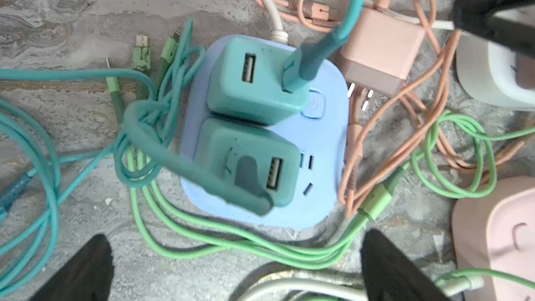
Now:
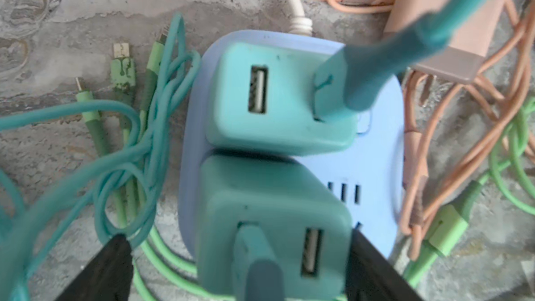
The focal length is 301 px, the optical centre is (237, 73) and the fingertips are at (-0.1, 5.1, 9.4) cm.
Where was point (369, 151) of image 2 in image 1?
[321, 132]
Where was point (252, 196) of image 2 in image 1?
[240, 133]
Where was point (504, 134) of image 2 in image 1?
[424, 134]
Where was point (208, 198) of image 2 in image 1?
[210, 135]
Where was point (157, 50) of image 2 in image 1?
[170, 43]
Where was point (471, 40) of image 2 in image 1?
[397, 61]
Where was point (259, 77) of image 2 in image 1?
[250, 61]
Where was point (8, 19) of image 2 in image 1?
[54, 7]
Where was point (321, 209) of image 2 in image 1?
[283, 146]
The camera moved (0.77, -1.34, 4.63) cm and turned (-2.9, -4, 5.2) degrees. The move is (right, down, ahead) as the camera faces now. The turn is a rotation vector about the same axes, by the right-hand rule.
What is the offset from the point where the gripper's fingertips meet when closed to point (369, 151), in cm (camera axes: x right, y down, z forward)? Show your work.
Same point in image 1: (321, 132)
Lens distortion: small
Without the rotation = (321, 132) rotated by (2.9, 4, -5.2) degrees = (348, 109)
Shift in y = 109 - 151 = -42 px
Pixels from centre = 109 - 73 = 36 px
Depth = (focal length * move down - pixels from centre * move ahead) / shift = (301 * (-1.34) - 36 * 4.63) / (-42) = (-403.34 - 166.68) / (-42) = -570.02 / (-42) = 13.6 cm
Right of the camera ~ 6.0 cm
Down from the camera ~ 3.3 cm
From the fingertips = (right, down, depth) - fingertips = (6.0, 3.3, 13.6) - (-0.1, 5.1, 9.4) = (6.1, -1.8, 4.2) cm
If I closed now, would that point be between the fingertips? no
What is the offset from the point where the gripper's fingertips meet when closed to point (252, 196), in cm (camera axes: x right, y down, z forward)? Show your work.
Same point in image 1: (240, 133)
Lens distortion: small
Without the rotation = (240, 133) rotated by (2.9, 4, -5.2) degrees = (266, 116)
Shift in y = 116 - 196 = -80 px
Pixels from centre = 116 - 73 = 43 px
Depth = (focal length * move down - pixels from centre * move ahead) / shift = (301 * (-1.34) - 43 * 4.63) / (-80) = (-403.34 - 199.09) / (-80) = -602.43 / (-80) = 7.5 cm
Right of the camera ~ 0.4 cm
Down from the camera ~ 2.9 cm
From the fingertips = (right, down, depth) - fingertips = (0.4, 2.9, 7.5) - (-0.1, 5.1, 9.4) = (0.5, -2.2, -1.9) cm
If I closed now, would that point be between the fingertips? no
